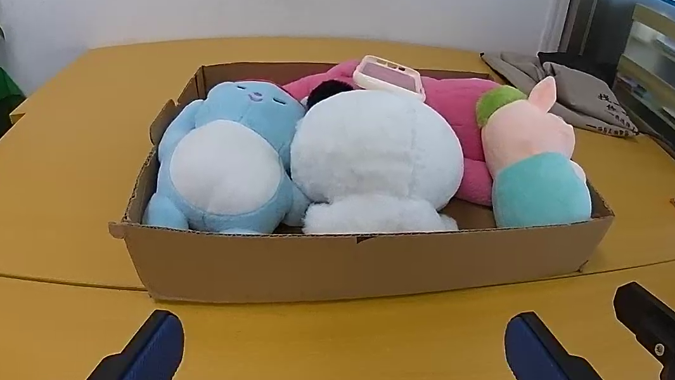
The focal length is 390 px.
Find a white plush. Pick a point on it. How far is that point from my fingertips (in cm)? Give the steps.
Where the fingertips would meet: pixel (344, 302), depth: about 13.1 cm
White plush: pixel (376, 161), depth: about 30.4 cm
Forward = object depth - fingertip depth = 30.4 - 13.1 = 17.3 cm
Right of the fingertips: about 2.5 cm
Down from the fingertips: about -6.5 cm
Total distance = sqrt(forward^2 + right^2 + down^2) = sqrt(17.3^2 + 2.5^2 + (-6.5)^2) = 18.6 cm
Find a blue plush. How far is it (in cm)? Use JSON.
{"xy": [224, 153], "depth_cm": 31.2}
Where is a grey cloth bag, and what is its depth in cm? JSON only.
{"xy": [587, 104], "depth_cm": 70.5}
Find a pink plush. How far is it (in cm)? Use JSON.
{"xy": [453, 98], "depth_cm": 44.6}
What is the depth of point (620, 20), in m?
0.81
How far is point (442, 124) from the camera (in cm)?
33.9
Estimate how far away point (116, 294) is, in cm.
30.3
